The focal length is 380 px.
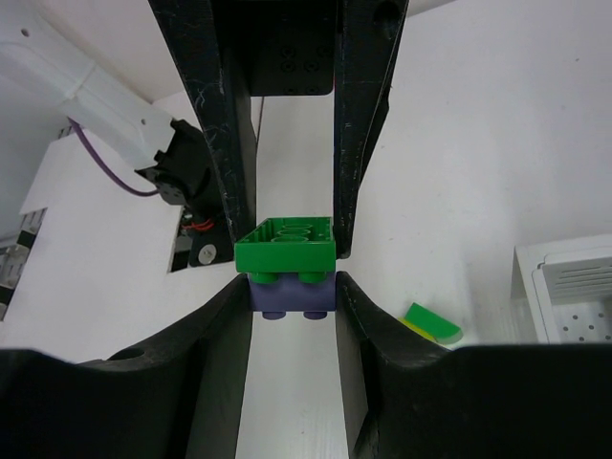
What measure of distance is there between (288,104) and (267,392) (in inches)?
16.93

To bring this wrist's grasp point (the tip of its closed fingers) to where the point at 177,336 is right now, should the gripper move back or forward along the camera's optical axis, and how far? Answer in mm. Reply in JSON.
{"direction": "back", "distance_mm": 62}

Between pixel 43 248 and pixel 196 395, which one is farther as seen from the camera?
pixel 43 248

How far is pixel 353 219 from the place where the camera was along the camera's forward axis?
0.136 meters

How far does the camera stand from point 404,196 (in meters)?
0.446

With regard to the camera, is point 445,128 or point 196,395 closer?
point 196,395

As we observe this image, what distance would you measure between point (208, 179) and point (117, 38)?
364mm

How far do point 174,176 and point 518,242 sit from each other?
1.243 feet

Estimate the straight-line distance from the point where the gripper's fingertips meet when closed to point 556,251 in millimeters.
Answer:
182

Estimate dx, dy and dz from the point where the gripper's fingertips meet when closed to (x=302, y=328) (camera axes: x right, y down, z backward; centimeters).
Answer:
(-0.1, 8.9, -27.7)

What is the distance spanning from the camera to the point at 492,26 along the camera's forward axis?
0.503 metres

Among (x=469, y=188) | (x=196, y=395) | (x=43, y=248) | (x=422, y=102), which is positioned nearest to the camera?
(x=196, y=395)

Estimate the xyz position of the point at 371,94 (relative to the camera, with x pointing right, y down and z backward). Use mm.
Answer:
(20, -44, -119)

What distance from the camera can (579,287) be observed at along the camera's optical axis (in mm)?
273

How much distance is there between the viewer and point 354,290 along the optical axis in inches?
4.77

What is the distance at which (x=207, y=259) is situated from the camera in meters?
0.527

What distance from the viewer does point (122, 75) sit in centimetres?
71.3

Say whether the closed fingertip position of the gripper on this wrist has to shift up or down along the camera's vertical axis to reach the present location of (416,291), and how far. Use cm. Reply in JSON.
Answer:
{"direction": "down", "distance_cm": 4.2}

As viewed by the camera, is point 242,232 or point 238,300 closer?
point 238,300

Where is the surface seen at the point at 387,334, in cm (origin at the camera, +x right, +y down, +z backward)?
(1.8, 2.3, -8.6)

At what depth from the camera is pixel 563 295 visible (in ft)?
0.955

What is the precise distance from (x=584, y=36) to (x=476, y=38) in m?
0.122

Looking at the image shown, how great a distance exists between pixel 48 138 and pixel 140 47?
0.461 meters

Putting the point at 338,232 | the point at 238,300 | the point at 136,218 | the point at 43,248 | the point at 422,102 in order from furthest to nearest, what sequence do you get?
1. the point at 43,248
2. the point at 136,218
3. the point at 422,102
4. the point at 338,232
5. the point at 238,300

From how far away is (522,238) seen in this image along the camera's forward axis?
370 millimetres

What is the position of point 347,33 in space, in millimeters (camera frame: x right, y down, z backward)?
(12, -59, -112)
